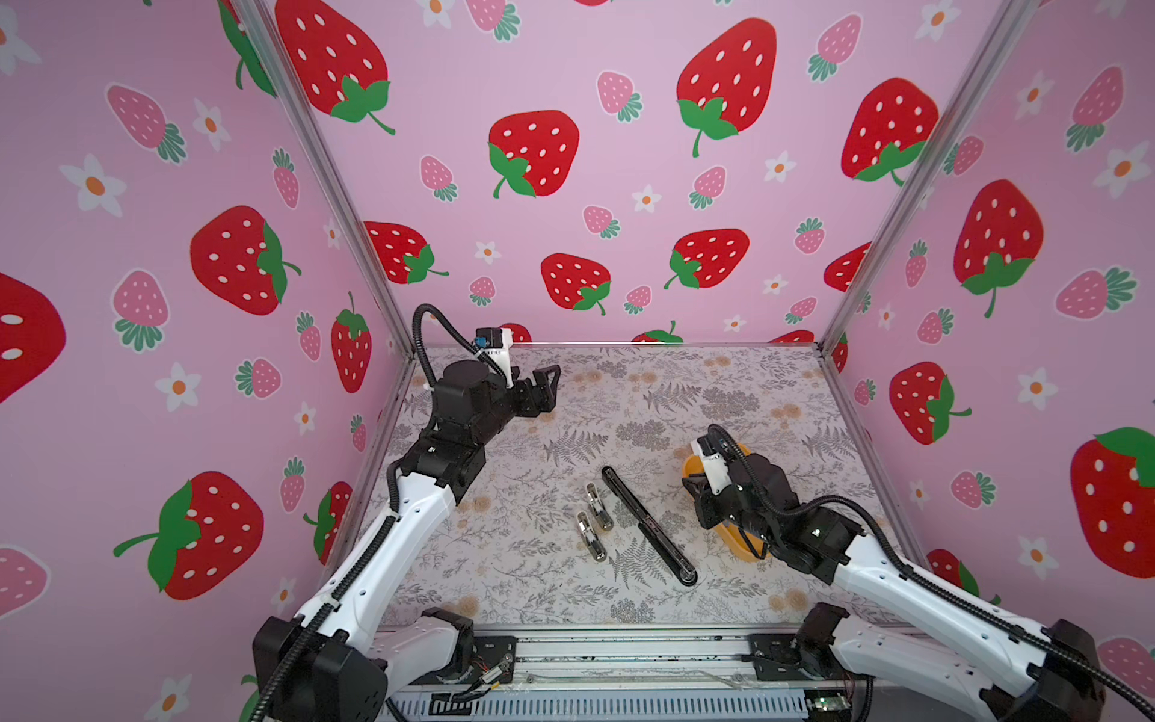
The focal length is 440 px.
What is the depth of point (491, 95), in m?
0.805
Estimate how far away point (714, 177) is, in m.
0.920
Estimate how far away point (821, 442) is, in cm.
104.3
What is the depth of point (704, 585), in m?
0.838
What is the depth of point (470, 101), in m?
0.810
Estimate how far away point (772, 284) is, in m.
1.128
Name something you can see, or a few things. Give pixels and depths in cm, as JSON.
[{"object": "black stapler", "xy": [654, 536], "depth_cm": 87.3}]
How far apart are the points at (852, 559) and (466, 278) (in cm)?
98.7
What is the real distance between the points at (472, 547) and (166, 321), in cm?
60.2
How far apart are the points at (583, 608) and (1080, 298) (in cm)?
89.9
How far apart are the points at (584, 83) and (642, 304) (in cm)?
52.5
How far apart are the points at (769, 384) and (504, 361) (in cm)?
77.8
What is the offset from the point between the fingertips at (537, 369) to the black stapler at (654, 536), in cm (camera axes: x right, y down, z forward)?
21.7, 32.6, 11.6
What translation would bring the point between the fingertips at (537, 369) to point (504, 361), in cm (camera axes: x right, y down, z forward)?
-3.6, -0.8, -10.0
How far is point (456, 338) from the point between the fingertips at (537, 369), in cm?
17.7
